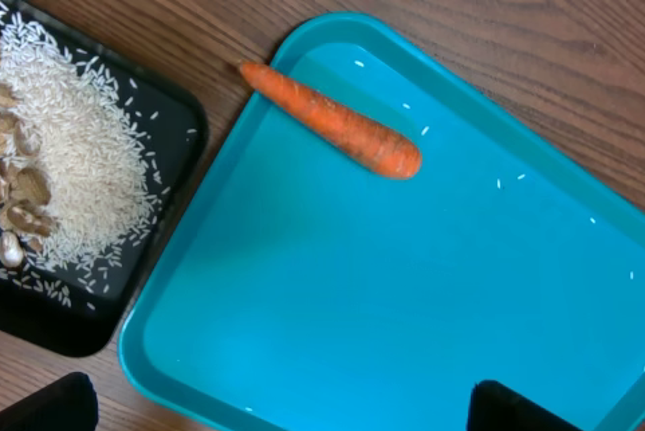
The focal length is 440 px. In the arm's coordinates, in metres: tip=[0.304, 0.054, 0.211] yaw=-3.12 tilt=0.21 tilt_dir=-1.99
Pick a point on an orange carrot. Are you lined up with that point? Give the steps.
Orange carrot: pixel (380, 148)
Spot straight below the gripper: (254, 210)
Gap right in the picture ≈ 0.078 m
Gap up in the picture ≈ 0.044 m
Picture right, in the arm's axes = (cos(yaw), sin(yaw)) = (cos(-3.12), sin(-3.12)) = (-1.000, -0.022)
Picture up, in the arm's axes = (-sin(yaw), cos(yaw)) = (0.022, -1.000)
Move = gap right * picture right + gap up * picture up = 0.078 * (-1.000, -0.022) + 0.044 * (0.022, -1.000) = (-0.077, -0.046) m
New position = tip + move = (0.304, 0.054) + (-0.077, -0.046) = (0.227, 0.008) m
Distance to move = sqrt((-0.077)^2 + (-0.046)^2) = 0.090 m
Lined up (within 0.02 m)? 0.090 >= 0.02, so no
